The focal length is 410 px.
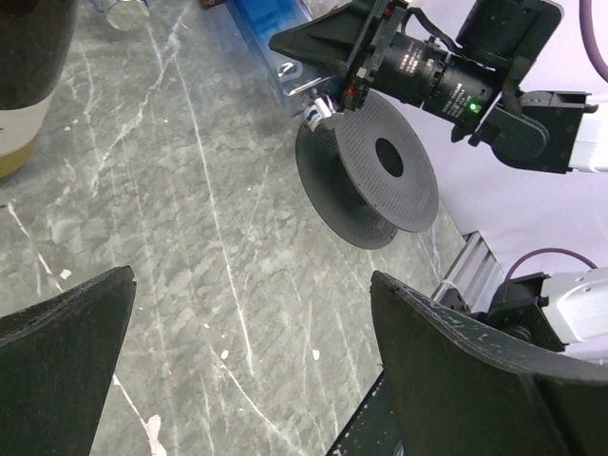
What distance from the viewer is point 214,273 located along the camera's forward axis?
364mm

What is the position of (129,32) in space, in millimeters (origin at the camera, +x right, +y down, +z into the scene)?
(-174, -195, 394)

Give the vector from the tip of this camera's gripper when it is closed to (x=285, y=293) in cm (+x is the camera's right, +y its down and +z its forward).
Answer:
(0.0, 4.7, 26.6)

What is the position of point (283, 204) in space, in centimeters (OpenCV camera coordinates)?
(-2.4, -2.6, 45.6)

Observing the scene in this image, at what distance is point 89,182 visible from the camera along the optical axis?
0.313 meters

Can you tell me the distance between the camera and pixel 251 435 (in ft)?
1.093

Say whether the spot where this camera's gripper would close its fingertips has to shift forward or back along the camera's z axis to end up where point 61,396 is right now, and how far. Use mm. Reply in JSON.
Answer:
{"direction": "back", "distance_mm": 56}

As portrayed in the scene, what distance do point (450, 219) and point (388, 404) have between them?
375 mm

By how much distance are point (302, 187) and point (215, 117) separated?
12.9 cm

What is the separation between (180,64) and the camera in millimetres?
426

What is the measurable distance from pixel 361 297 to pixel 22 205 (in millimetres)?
358

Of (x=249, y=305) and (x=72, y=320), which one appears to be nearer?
(x=72, y=320)

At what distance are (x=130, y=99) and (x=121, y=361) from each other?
0.234 meters

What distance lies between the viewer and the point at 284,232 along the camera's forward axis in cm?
44.2

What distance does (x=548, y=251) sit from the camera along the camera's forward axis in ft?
2.253

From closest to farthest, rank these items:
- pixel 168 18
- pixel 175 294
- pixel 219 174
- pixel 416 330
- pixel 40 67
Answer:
pixel 416 330
pixel 40 67
pixel 175 294
pixel 219 174
pixel 168 18

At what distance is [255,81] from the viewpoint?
1.645 ft

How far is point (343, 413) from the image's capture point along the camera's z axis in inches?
16.12

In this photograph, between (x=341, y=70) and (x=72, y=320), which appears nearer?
(x=72, y=320)

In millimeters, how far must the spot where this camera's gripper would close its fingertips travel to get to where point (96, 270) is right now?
200

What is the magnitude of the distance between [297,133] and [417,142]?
17.9 centimetres

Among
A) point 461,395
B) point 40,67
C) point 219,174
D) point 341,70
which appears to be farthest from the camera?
point 219,174

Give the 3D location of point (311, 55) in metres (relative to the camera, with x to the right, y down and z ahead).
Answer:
(0.006, -0.154, 0.369)

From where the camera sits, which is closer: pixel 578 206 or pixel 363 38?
pixel 363 38

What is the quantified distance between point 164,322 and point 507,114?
0.340 m

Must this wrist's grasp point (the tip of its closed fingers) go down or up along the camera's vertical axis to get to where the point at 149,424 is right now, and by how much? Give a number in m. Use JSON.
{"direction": "down", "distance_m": 0.122}

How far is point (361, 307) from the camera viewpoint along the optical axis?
48.6cm
